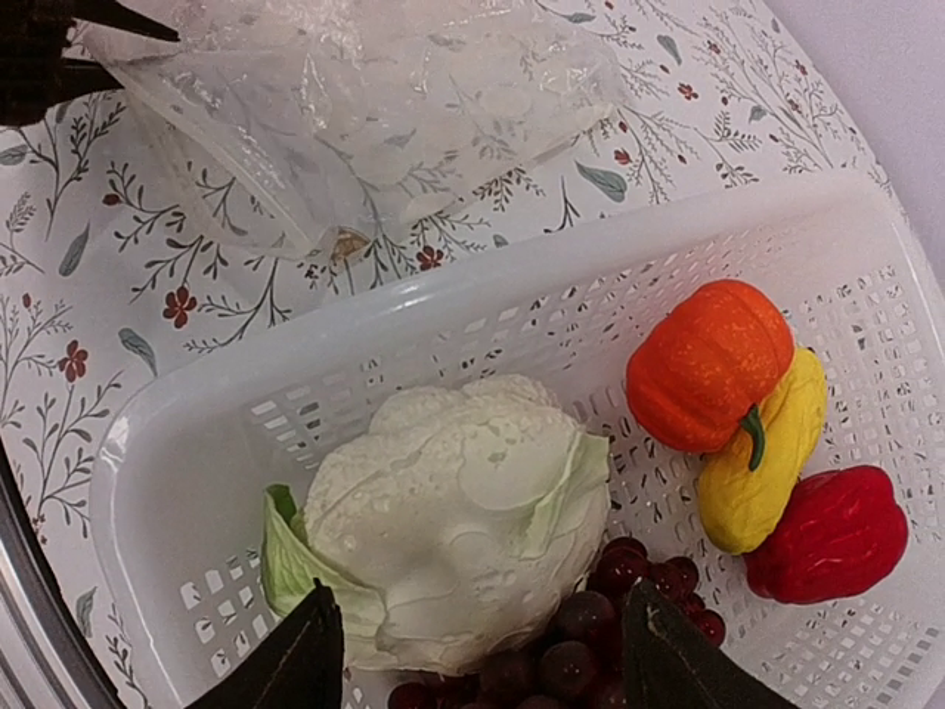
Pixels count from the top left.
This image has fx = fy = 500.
If I slice the image with a vertical cut through the gripper, which piece, left or right, would not contain the orange pumpkin seen at (706, 365)?
=> left
To back off from the orange pumpkin seen at (706, 365), should the gripper head left or right in the camera's view?
=> left
